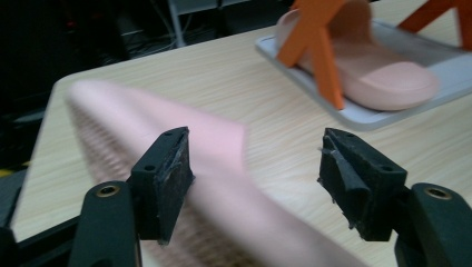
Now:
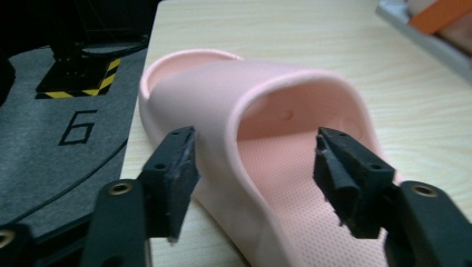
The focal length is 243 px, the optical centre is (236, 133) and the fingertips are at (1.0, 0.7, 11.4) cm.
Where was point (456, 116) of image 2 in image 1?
[307, 142]
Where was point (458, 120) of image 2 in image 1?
[307, 147]
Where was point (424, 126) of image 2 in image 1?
[282, 159]
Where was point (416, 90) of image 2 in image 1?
[280, 123]
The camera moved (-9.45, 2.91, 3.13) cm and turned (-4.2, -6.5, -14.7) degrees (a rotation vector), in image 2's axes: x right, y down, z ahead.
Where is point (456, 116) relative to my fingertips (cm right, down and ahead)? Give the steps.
Match in image 1: (307, 142)
Lens distortion: small
Corrected for the turn = (307, 142) rotated by (4.2, 6.5, 14.7) degrees = (335, 146)
Parallax in x = 335 - 456 = -121 px
Pixels from centre = 335 - 236 = 99 px
Depth = (focal length * move right - pixels from centre * move ahead) / parallax = (243 * (-9.45) - 99 * 3.13) / (-121) = (-2296.35 - 309.87) / (-121) = -2606.22 / (-121) = 21.5 cm
Right of the camera: about 19.8 cm
Down from the camera: about -1.6 cm
From the fingertips = (right, down, depth) - fingertips = (19.8, -1.6, 21.5) - (1.0, 0.7, 11.4) = (18.8, -2.3, 10.1) cm
Between the fingers? no
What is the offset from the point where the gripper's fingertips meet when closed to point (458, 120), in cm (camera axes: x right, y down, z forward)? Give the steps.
Match in image 1: (307, 147)
Lens distortion: small
Corrected for the turn = (307, 147) rotated by (4.2, 6.5, 14.7) degrees = (334, 151)
Parallax in x = 334 - 458 = -124 px
Pixels from centre = 334 - 236 = 98 px
Depth = (focal length * move right - pixels from centre * move ahead) / parallax = (243 * (-9.45) - 98 * 3.13) / (-124) = (-2296.35 - 306.74) / (-124) = -2603.09 / (-124) = 21.0 cm
Right of the camera: about 19.4 cm
Down from the camera: about -1.1 cm
From the fingertips = (right, down, depth) - fingertips = (19.4, -1.1, 21.0) - (1.0, 0.7, 11.4) = (18.4, -1.8, 9.6) cm
Between the fingers? no
